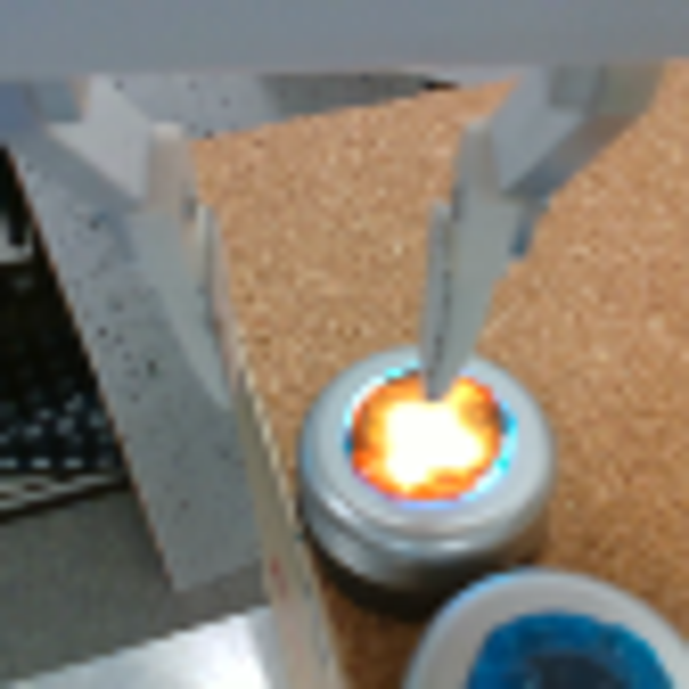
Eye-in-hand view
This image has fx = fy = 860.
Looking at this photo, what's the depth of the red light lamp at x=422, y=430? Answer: 0.219 m
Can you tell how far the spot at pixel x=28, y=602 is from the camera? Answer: 1.432 m
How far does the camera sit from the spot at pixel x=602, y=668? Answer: 0.176 m
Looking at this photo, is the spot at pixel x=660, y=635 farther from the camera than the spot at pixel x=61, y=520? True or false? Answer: false
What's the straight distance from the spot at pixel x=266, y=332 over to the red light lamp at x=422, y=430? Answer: 0.098 m
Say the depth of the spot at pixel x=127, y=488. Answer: 1.567 m
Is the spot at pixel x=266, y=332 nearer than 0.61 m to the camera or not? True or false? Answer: true
